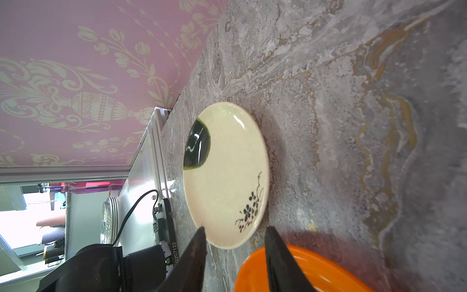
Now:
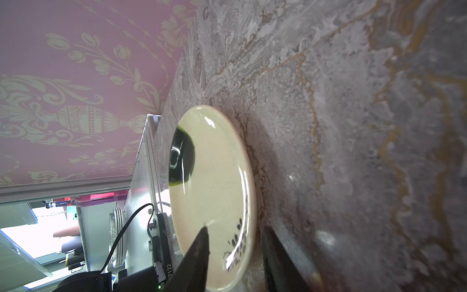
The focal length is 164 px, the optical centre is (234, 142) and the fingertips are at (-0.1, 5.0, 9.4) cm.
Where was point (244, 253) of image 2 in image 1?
[256, 216]
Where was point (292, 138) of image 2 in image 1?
[298, 130]
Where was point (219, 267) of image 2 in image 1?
[231, 231]
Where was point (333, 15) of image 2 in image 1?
[331, 49]
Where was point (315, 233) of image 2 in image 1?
[311, 196]
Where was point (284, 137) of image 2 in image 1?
[292, 129]
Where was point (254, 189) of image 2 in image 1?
[267, 166]
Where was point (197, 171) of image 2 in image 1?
[212, 157]
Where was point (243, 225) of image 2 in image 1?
[255, 196]
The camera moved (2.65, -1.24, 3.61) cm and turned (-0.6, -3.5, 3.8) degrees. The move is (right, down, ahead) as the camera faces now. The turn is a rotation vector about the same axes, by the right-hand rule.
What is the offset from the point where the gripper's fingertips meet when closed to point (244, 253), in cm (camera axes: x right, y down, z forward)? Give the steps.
In image 1: (256, 216)
Lens distortion: small
Without the rotation = (256, 216) rotated by (0.6, 3.5, -3.8) degrees = (271, 213)
Disparity in y = 213 - 253 = -40 px
Pixels from centre = 213 - 142 = 71 px
Depth = (focal length · move down - pixels from centre · move ahead) / disparity = (164 · (-1.24) - 71 · 3.61) / (-40) = (-203.36 - 256.31) / (-40) = -459.67 / (-40) = 11.5 cm
Right of the camera ≈ 0.7 cm
Down from the camera ≈ 7.3 cm
From the fingertips = (right, down, depth) - fingertips = (0.7, 7.3, 11.5) - (-0.1, 5.0, 9.4) = (0.8, 2.3, 2.1) cm
Would closing now pinch that exact spot? no
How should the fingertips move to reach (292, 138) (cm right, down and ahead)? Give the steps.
In image 1: (298, 130)
Lens distortion: small
Without the rotation = (298, 130) rotated by (0.6, 3.5, -3.8) degrees = (309, 123)
Disparity in x = 309 - 292 = 17 px
Pixels from centre = 309 - 234 = 75 px
Depth = (focal length · move right - pixels from centre · move ahead) / disparity = (164 · 2.65 - 75 · 3.61) / 17 = (434.6 - 270.75) / 17 = 163.85 / 17 = 9.6 cm
Right of the camera = (x - centre x) · depth / focal length = (292 - 234) · 9.6 / 164 = 3.4 cm
Down from the camera = (y - centre y) · depth / focal length = (138 - 142) · 9.6 / 164 = -0.2 cm
From the fingertips = (right, down, depth) - fingertips = (3.4, -0.2, 9.6) - (-0.1, 5.0, 9.4) = (3.5, -5.2, 0.2) cm
Would closing now pinch that exact spot? no
